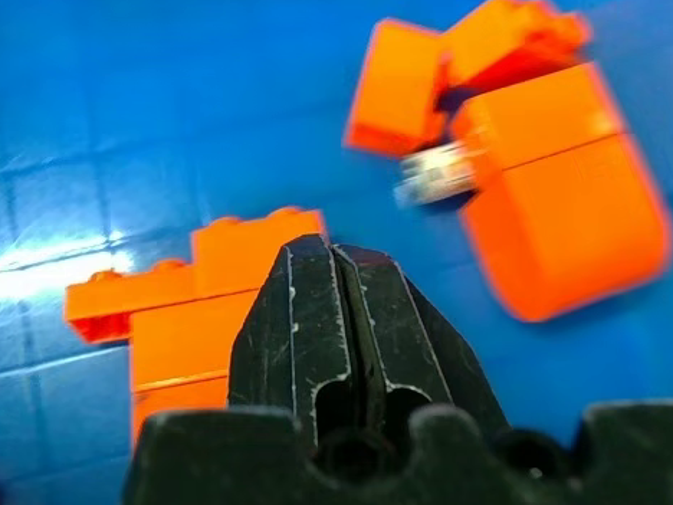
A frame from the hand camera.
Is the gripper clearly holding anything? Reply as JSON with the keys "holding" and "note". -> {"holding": null, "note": "The jaws look closed with nothing visible between them; they overlap the orange bricks on the left in view, but contact is not clear."}
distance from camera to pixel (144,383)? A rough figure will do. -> About 11 centimeters.
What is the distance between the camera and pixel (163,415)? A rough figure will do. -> About 6 centimeters from the camera.
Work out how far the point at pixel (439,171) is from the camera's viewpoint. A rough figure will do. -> That's 14 centimeters.
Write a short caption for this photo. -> A dark gripper points down toward orange toy bricks on a shiny blue surface.
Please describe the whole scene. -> A dark, scuffed gripper reaches in from the bottom of the view over a glossy blue surface marked with faint grid lines. Joined orange bricks sit to the left, and more orange pieces lie at the upper right beside a small, blurry whitish object. Bright light reflects off the surface on the left.
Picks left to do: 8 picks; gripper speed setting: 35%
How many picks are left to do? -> There are 8 picks left to do.
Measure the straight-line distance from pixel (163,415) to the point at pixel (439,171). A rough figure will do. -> Estimated: 10 centimeters.
